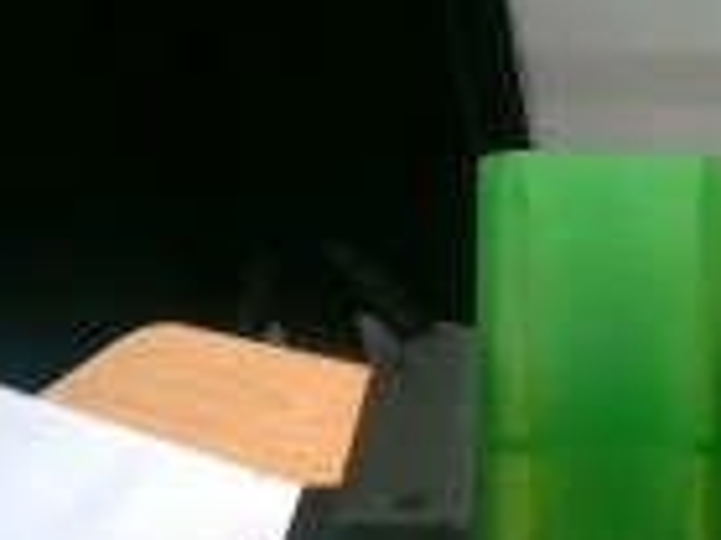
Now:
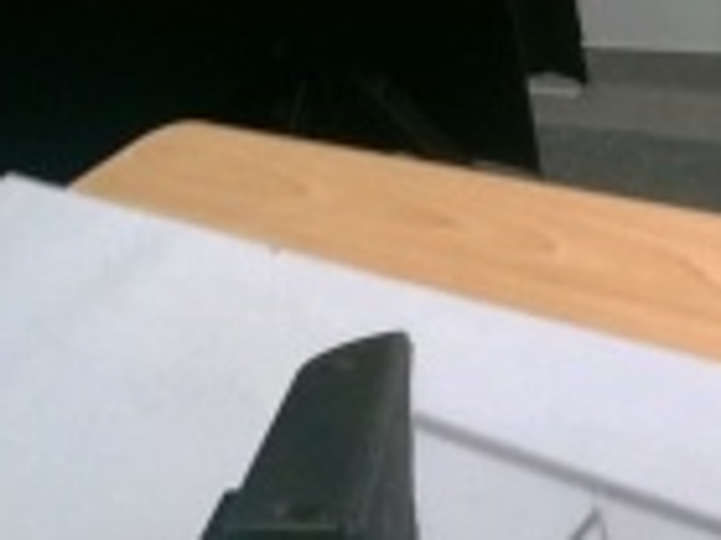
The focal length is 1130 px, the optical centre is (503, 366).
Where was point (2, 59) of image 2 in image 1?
out of view
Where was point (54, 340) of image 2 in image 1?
out of view
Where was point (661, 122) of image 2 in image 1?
hidden
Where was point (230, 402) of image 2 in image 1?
out of view
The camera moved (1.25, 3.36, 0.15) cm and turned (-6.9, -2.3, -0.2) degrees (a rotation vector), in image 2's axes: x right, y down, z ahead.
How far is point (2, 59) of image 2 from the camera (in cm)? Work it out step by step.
Same point in image 1: out of view, so can't triangulate
Estimated depth: about 106.1 cm
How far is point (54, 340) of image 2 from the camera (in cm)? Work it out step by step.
Same point in image 1: out of view, so can't triangulate
Estimated depth: about 41.8 cm
